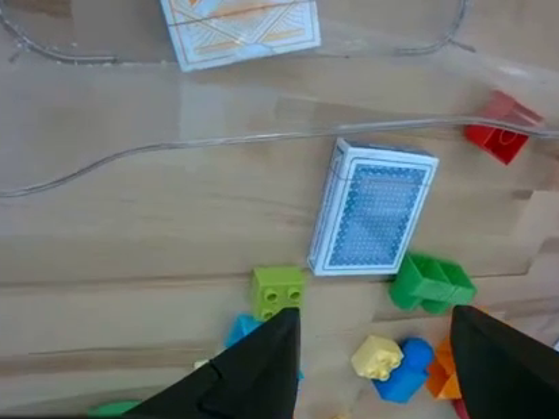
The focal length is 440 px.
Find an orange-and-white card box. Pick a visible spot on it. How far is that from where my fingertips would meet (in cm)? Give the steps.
Where the fingertips would meet: at (381, 324), depth ~ 11.0 cm
Orange-and-white card box: at (224, 31), depth ~ 19.0 cm
Ahead = object depth - fingertip depth = 19.0 - 11.0 = 8.0 cm
Right of the fingertips ~ -6.1 cm
Down from the fingertips ~ -11.3 cm
Distance = sqrt(ahead**2 + right**2 + down**2) = sqrt(8.0**2 + (-6.1)**2 + (-11.3)**2) = 15.1 cm
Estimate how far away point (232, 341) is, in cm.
31.8
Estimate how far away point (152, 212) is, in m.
0.249
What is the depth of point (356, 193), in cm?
27.1
